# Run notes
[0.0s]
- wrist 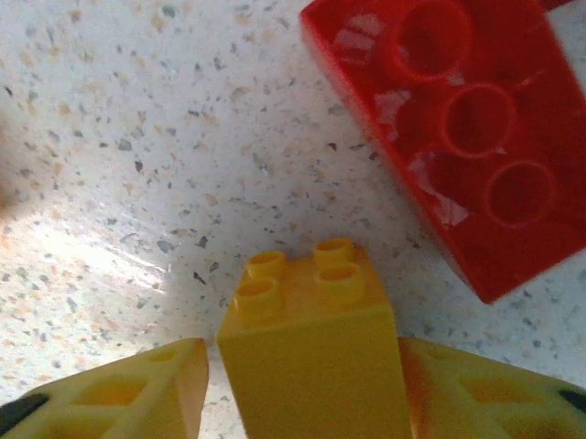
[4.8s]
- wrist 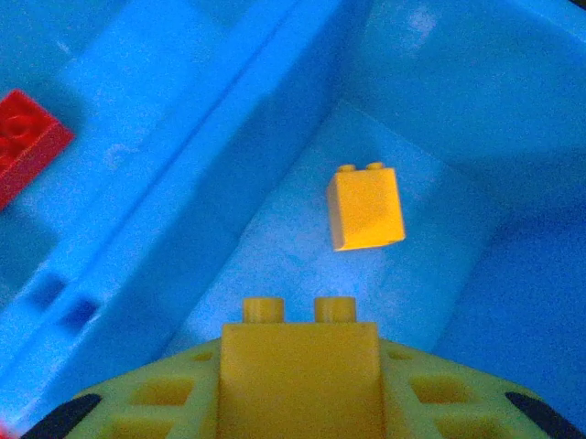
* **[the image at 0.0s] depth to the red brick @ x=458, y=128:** 0.06 m
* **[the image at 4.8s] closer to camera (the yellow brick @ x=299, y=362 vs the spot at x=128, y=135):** the yellow brick @ x=299, y=362
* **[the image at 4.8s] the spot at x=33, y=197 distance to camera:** 0.21 m
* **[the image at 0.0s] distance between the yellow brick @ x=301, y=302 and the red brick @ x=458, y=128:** 0.04 m
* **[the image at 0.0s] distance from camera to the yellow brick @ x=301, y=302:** 0.07 m
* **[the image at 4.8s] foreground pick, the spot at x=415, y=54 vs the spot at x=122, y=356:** the spot at x=122, y=356
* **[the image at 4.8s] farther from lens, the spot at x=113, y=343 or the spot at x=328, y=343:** the spot at x=113, y=343
